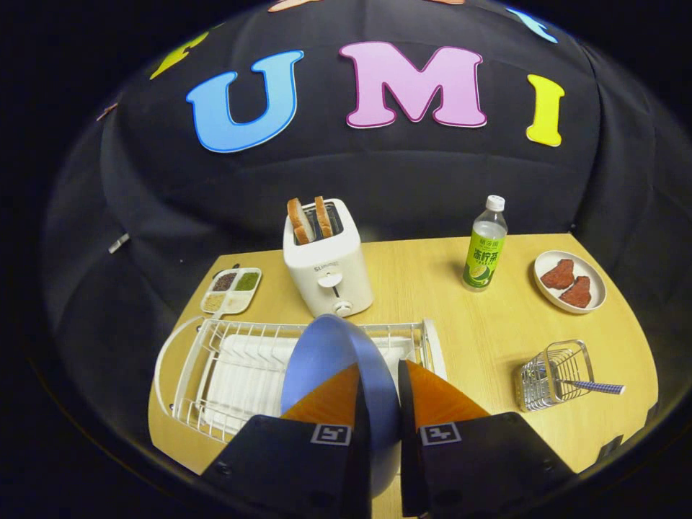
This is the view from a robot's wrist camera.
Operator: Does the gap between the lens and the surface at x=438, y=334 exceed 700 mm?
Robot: no
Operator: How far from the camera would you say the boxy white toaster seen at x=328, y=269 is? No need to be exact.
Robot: 328 mm
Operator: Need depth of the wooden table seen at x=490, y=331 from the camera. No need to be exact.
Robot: 327 mm
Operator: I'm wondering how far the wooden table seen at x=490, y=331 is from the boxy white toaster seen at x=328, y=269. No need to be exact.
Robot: 292 mm
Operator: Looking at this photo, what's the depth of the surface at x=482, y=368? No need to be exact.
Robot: 277 mm
